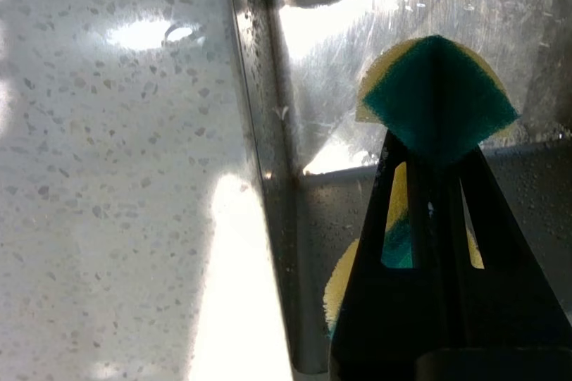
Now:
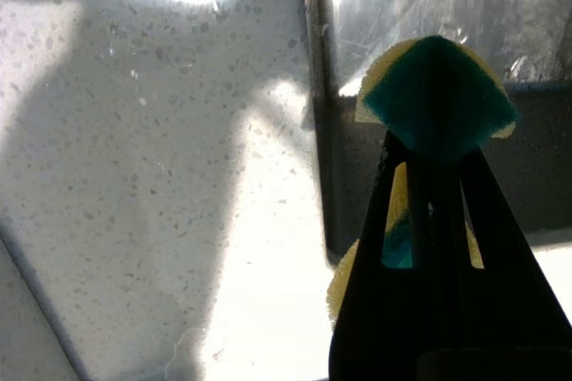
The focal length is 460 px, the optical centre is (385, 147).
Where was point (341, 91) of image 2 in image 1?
[305, 170]
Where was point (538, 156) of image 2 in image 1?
hidden
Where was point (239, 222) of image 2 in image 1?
[194, 364]
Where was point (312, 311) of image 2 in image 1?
out of view
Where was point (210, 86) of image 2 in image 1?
[153, 237]
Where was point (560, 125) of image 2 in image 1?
[528, 194]
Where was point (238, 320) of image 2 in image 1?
out of view
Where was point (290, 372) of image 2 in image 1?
out of view
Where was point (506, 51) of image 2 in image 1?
hidden
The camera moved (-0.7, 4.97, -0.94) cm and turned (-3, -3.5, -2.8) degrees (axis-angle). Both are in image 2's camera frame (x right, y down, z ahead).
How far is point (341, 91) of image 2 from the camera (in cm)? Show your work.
Same point in image 1: (305, 170)
Lens distortion: small
With the camera's turn undone = (305, 170) rotated by (3, 3.5, 2.8) degrees = (333, 143)
Disparity in y = 143 − 91 = 52 px
Pixels from centre = 143 − 147 = -4 px
Depth = (focal length × move down − pixels from centre × move ahead) / disparity = (460 × 4.97 − (-4) × (-0.94)) / 52 = (2286.2 − 3.76) / 52 = 2282.44 / 52 = 43.9 cm
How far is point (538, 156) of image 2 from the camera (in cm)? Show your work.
Same point in image 1: hidden, so can't triangulate
Estimated depth ≈ 38.7 cm
